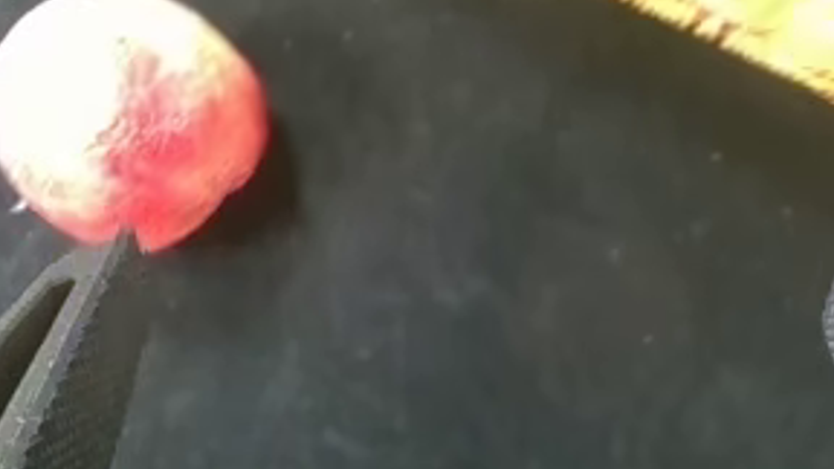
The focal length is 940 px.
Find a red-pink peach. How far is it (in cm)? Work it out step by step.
Pixel: (123, 117)
Endpoints: (22, 18), (216, 212)
Apparent size = sqrt((216 - 22)^2 + (212 - 18)^2) = 274 px
Physical size: about 6.9 cm
Depth = focal length * physical size / apparent size = 940 * 6.9 / 274 = 23.7 cm
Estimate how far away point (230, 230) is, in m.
0.281
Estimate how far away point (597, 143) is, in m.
0.257
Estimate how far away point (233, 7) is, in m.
0.293
